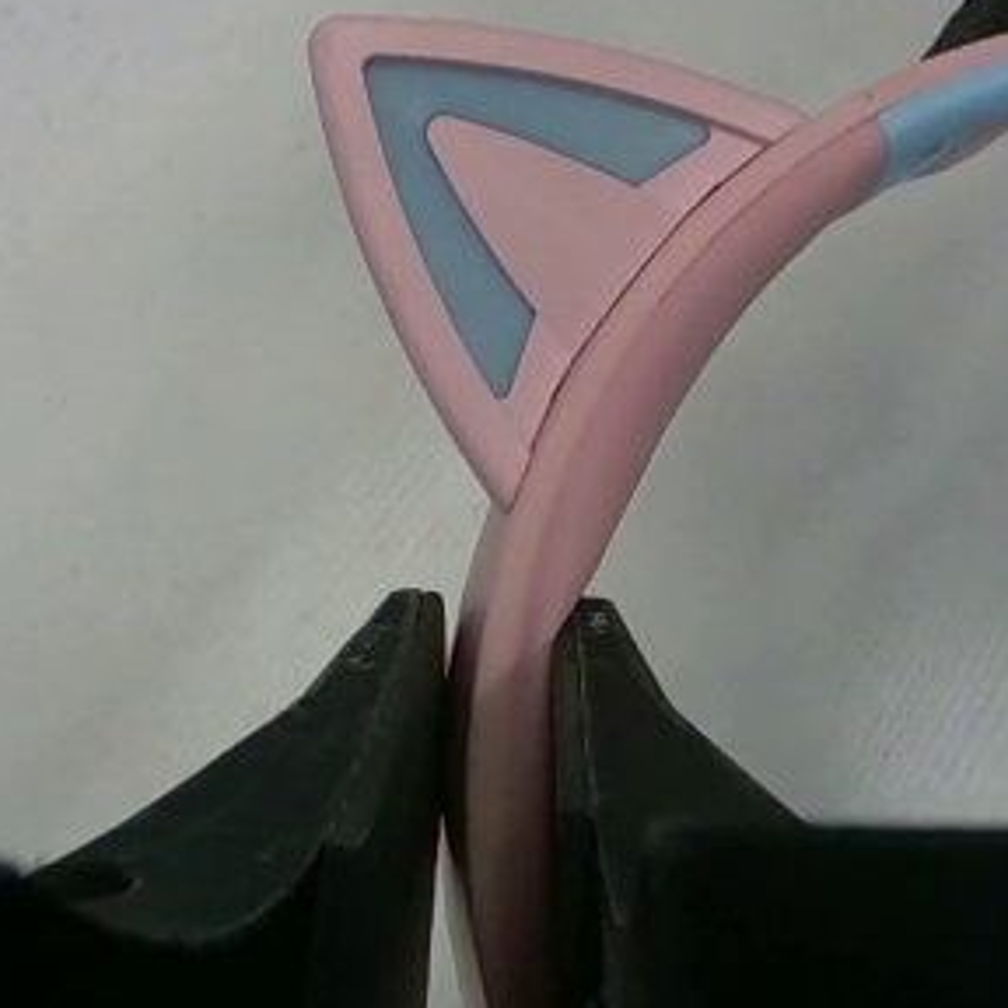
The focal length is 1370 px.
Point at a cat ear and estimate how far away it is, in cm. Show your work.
Location: (516, 169)
Edge pixels: (314, 54), (623, 289)
Size in the image = sqrt((623 - 314)**2 + (289 - 54)**2) = 388 px
True size ~ 4.1 cm
Depth = focal length * true size / size in the image = 1370 * 4.1 / 388 = 14.5 cm
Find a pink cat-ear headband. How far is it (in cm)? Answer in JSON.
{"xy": [568, 211], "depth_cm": 13.9}
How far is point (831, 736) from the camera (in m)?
0.386
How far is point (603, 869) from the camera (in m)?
0.075
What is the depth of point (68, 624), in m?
0.372
